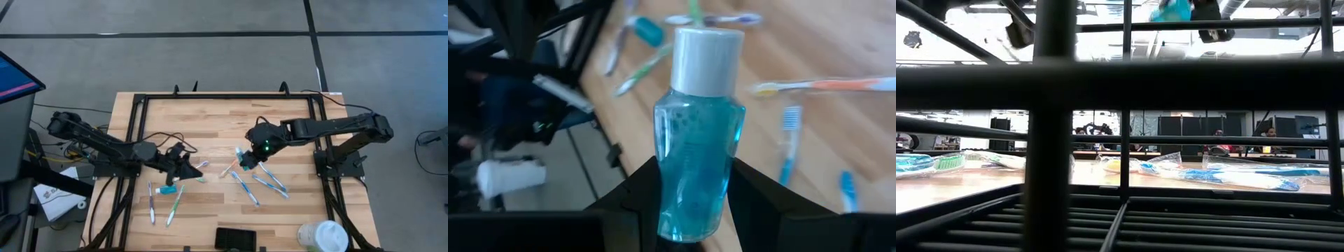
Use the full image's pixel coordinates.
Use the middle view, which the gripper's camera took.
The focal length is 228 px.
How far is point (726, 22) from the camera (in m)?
0.333
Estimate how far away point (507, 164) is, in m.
2.614
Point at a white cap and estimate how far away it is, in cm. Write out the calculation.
Location: (706, 59)
Endpoints: (703, 96), (709, 28)
Span in the image = √((709 − 703)² + (96 − 28)²) = 68 px
Physical span ≈ 2.2 cm
Distance = focal length × physical span / span in the image = 228 × 2.2 / 68 = 7.4 cm
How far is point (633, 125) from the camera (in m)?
0.474
